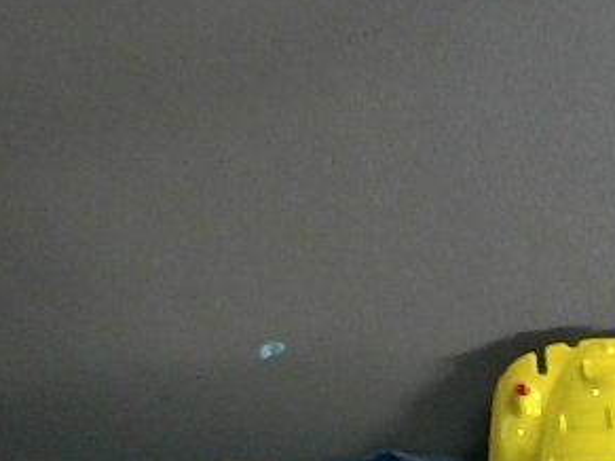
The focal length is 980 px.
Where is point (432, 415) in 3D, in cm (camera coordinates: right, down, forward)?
(2.5, 3.7, 19.3)

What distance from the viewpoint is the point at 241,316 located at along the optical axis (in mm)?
195

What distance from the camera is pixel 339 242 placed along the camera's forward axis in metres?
0.190

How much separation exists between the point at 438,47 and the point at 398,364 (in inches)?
2.44

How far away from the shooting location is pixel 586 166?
0.596ft

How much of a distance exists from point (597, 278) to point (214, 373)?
3.05 inches

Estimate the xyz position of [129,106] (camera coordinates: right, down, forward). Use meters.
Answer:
(-0.033, -0.023, 0.191)

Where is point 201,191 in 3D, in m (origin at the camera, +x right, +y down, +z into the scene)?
(-0.020, -0.007, 0.192)

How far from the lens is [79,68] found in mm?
191

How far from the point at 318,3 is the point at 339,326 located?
0.203 ft

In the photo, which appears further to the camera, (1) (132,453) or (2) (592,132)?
(1) (132,453)

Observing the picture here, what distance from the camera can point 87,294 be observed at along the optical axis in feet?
0.649

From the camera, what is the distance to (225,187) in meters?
0.191

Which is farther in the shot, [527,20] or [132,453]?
[132,453]

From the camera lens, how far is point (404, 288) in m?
0.190

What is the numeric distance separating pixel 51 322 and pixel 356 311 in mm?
60

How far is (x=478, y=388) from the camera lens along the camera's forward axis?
0.626 feet

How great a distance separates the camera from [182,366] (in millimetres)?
198

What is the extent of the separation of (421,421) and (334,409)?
17mm

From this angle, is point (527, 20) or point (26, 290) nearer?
point (527, 20)
